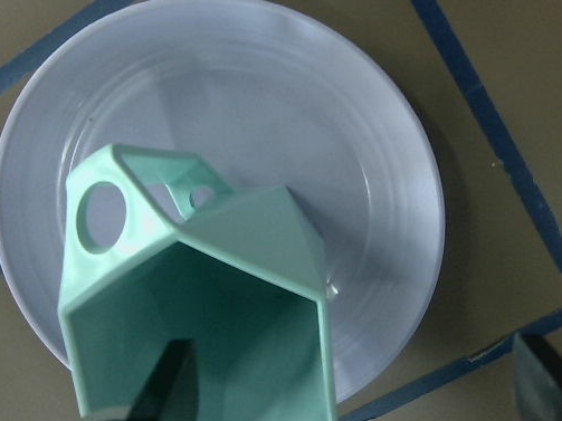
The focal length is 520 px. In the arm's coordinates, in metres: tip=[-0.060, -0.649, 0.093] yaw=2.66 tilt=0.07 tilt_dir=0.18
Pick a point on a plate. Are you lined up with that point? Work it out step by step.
Plate: pixel (239, 82)
Spot straight below the gripper: (348, 253)
Error right in the image ≈ -0.048 m
Error up in the image ≈ 0.083 m
Image right, in the arm's axes = (cos(yaw), sin(yaw)) = (cos(2.66), sin(2.66)) = (-0.886, 0.463)
Image up, in the arm's axes = (-sin(yaw), cos(yaw)) = (-0.463, -0.886)
Move = error right × image right + error up × image up = -0.048 × (-0.886, 0.463) + 0.083 × (-0.463, -0.886) = (0.004, -0.096) m
Goal = tip + move = (-0.060, -0.649) + (0.004, -0.096) = (-0.056, -0.745) m
Length of the move = √(0.004² + (-0.096)²) = 0.096 m
Lined up (within 0.02 m)? 0.096 ≥ 0.02, so no
